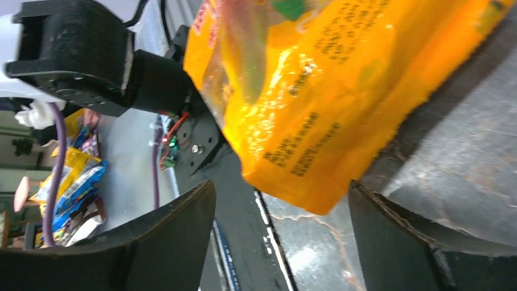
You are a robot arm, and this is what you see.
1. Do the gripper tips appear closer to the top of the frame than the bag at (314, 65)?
no
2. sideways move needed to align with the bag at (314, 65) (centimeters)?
right by 1.4 cm
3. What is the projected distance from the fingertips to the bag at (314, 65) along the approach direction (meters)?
0.026 m
